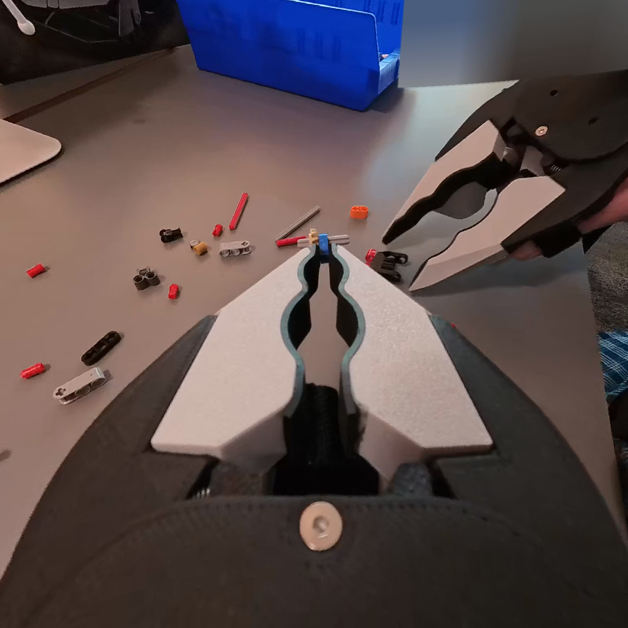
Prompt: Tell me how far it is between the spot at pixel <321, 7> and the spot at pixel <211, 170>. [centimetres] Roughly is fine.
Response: ~21cm

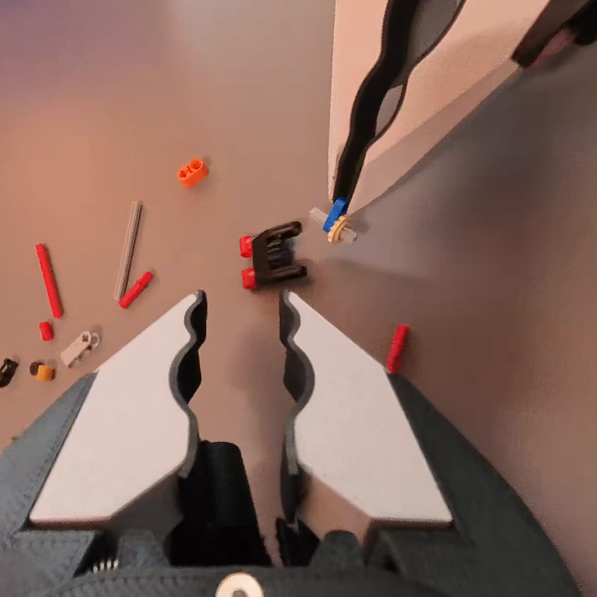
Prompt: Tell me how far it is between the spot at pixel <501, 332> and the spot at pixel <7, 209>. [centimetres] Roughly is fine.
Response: ~28cm

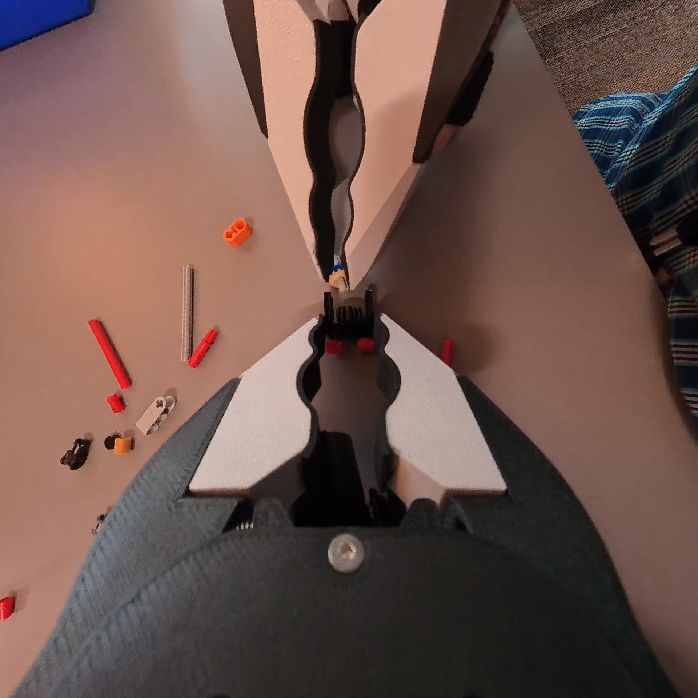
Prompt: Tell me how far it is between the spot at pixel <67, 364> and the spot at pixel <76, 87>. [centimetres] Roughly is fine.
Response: ~19cm

